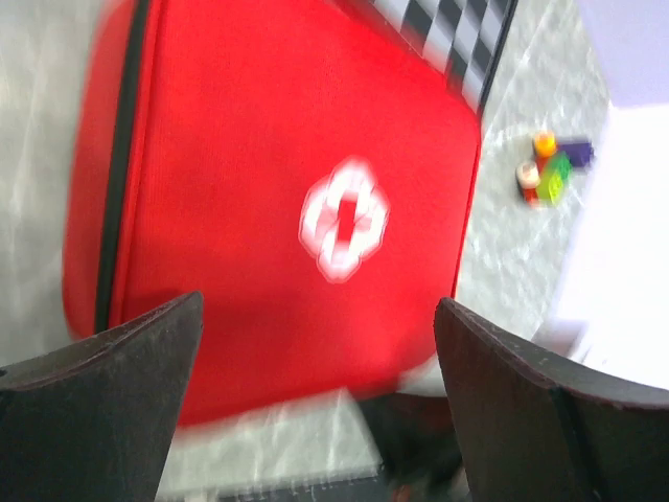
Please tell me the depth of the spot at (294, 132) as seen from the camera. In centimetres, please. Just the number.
20.9

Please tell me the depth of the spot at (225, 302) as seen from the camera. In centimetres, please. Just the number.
20.1

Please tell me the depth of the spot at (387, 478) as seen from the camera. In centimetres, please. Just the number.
28.7

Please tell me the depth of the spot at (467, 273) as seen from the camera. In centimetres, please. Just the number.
53.1

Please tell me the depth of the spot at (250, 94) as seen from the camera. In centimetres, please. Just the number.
19.0

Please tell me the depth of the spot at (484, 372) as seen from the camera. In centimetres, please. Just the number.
9.9

